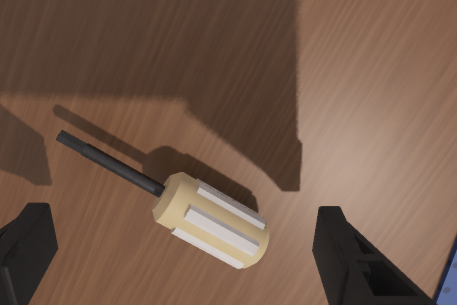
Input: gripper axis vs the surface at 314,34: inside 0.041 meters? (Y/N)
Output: N
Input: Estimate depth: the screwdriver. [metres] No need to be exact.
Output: 0.13
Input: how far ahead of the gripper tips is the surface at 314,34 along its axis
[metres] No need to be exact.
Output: 0.03
